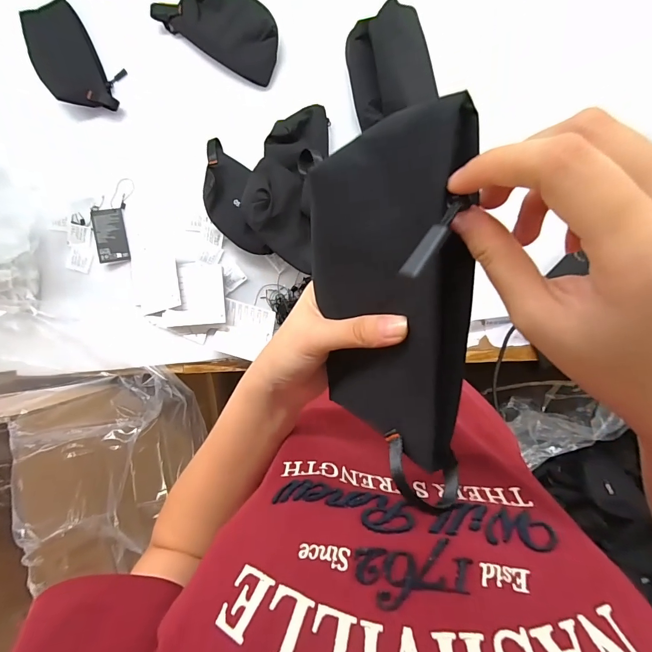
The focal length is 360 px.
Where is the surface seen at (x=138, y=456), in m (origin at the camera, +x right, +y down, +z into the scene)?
(-0.281, 0.194, 0.522)

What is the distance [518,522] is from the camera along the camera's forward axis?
8.19 inches

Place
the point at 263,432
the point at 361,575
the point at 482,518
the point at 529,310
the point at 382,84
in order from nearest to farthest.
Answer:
1. the point at 529,310
2. the point at 361,575
3. the point at 482,518
4. the point at 263,432
5. the point at 382,84

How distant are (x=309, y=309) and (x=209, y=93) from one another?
545 mm

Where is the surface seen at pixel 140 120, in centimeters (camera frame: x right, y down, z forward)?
(-32.4, -35.6, 60.8)

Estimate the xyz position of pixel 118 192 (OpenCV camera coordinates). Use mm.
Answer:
(-364, -232, 607)

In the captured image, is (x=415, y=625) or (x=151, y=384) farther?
(x=151, y=384)

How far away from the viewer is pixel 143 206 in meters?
0.609

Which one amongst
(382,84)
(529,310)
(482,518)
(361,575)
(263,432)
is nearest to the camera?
(529,310)

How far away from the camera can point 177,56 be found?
0.595 meters

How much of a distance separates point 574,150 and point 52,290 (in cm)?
75.8

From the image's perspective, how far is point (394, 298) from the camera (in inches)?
7.65

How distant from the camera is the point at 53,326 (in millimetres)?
596

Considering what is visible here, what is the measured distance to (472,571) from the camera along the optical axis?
0.596ft

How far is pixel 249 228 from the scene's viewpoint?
0.538 meters

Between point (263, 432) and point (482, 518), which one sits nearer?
point (482, 518)

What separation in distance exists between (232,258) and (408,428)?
458 millimetres

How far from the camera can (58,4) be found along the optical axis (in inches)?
23.89

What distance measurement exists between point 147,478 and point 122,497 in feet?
0.134

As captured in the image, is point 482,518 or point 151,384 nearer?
point 482,518

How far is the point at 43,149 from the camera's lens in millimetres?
592

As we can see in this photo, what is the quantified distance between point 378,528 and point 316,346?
0.343 ft

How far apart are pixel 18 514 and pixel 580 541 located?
593mm
